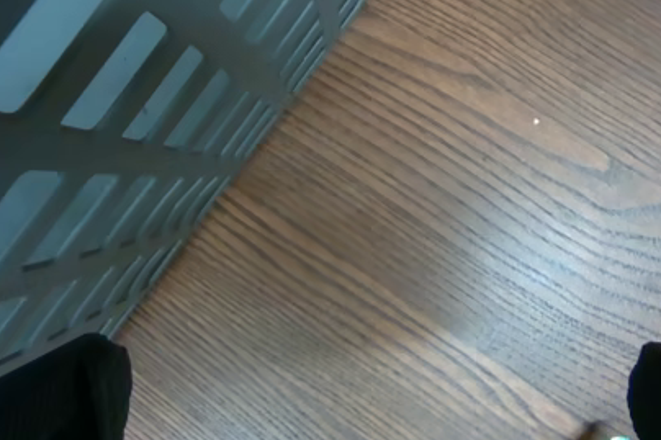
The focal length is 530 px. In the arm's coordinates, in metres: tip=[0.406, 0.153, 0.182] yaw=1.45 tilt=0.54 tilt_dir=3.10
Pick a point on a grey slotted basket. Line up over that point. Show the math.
Grey slotted basket: at (97, 22)
Where the gripper would land: (388, 272)
Error right in the image ≈ -0.050 m
Error up in the image ≈ 0.062 m
Image right, in the arm's axes = (cos(yaw), sin(yaw)) = (cos(1.45), sin(1.45)) = (0.121, 0.993)
Image up, in the arm's axes = (-sin(yaw), cos(yaw)) = (-0.993, 0.121)
Move = error right · image right + error up · image up = -0.050 · (0.121, 0.993) + 0.062 · (-0.993, 0.121) = (-0.068, -0.042) m
New position = tip + move = (0.406, 0.153) + (-0.068, -0.042) = (0.338, 0.111) m
Distance to move = √((-0.068)² + (-0.042)²) = 0.080 m
Lined up before moving (within 0.02 m)? 0.080 ≥ 0.02, so no
